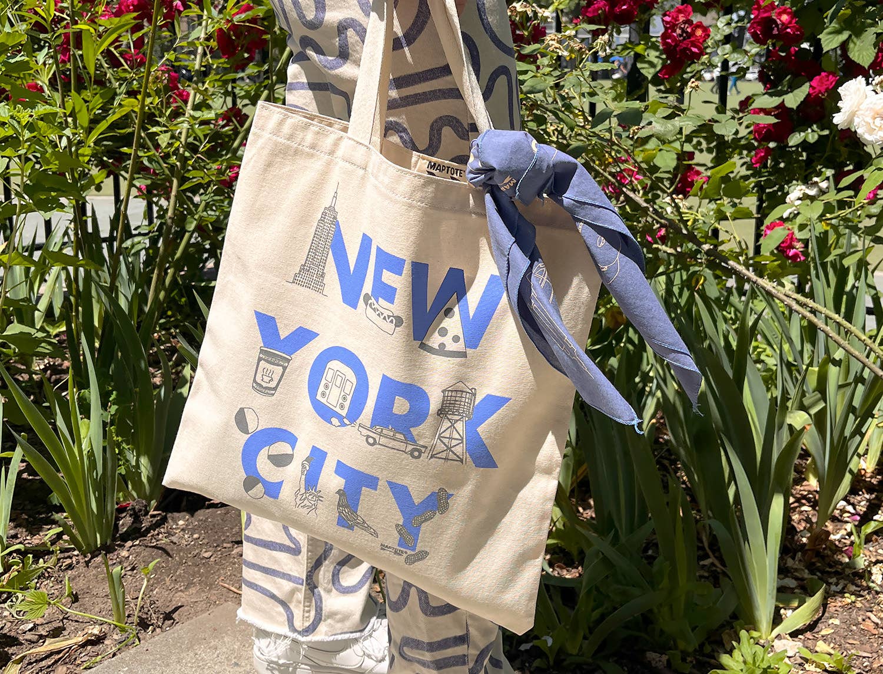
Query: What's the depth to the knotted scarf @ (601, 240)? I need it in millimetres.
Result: 1218 millimetres
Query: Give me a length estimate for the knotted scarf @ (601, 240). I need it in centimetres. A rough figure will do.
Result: 33 centimetres
